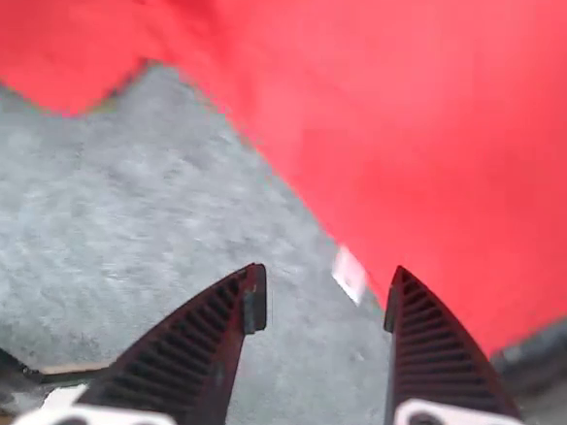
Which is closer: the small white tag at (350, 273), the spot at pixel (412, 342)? Between the small white tag at (350, 273) and the spot at pixel (412, 342), the one closer to the camera is the spot at pixel (412, 342).
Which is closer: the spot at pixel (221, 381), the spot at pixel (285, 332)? Between the spot at pixel (221, 381) and the spot at pixel (285, 332), the one closer to the camera is the spot at pixel (221, 381).
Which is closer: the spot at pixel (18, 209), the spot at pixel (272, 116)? Between the spot at pixel (18, 209) and the spot at pixel (272, 116), the one closer to the camera is the spot at pixel (272, 116).
